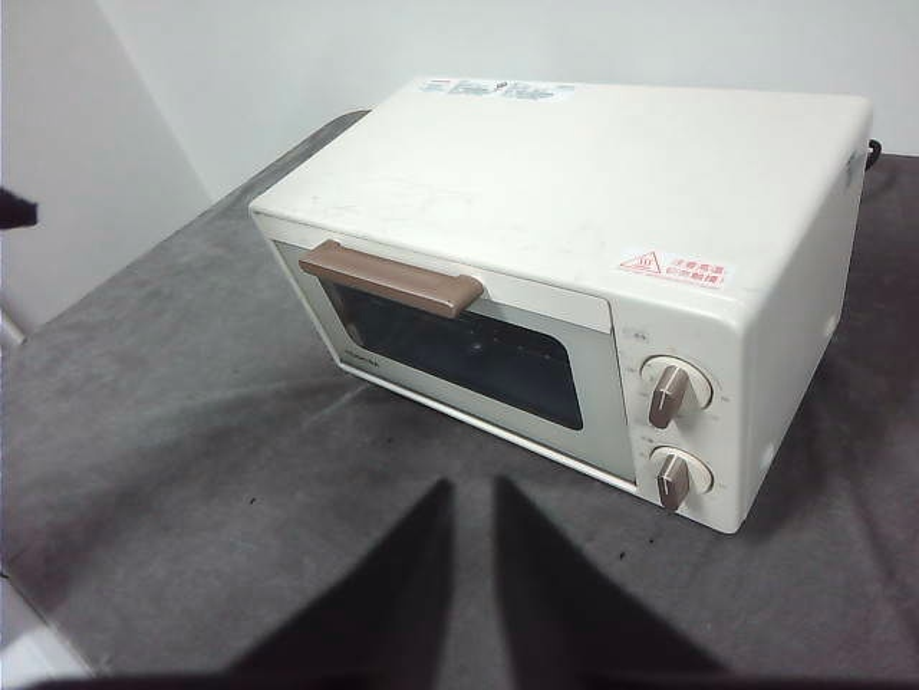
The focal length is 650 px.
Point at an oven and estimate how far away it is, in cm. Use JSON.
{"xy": [575, 275], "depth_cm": 32.5}
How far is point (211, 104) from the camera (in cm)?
129.7
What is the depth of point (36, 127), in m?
1.262
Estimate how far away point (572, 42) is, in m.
0.769
